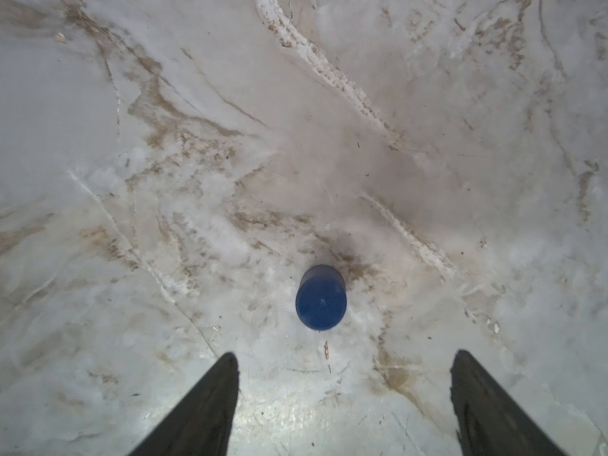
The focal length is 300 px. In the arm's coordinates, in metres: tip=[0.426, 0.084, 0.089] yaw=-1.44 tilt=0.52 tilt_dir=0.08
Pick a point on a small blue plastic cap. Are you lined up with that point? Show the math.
Small blue plastic cap: pixel (320, 299)
Where the gripper would land: (339, 316)
Gap right in the picture ≈ -0.009 m
Gap up in the picture ≈ 0.008 m
Picture right, in the arm's axes = (cos(yaw), sin(yaw)) = (cos(-1.44), sin(-1.44)) = (0.130, -0.991)
Picture up, in the arm's axes = (-sin(yaw), cos(yaw)) = (0.991, 0.130)
Move = gap right × picture right + gap up × picture up = -0.009 × (0.130, -0.991) + 0.008 × (0.991, 0.130) = (0.007, 0.010) m
Target = tip + move = (0.426, 0.084) + (0.007, 0.010) = (0.433, 0.094) m
Length of the move = √(0.007² + 0.010²) = 0.012 m
Lined up (within 0.02 m)? 0.012 < 0.02, so yes
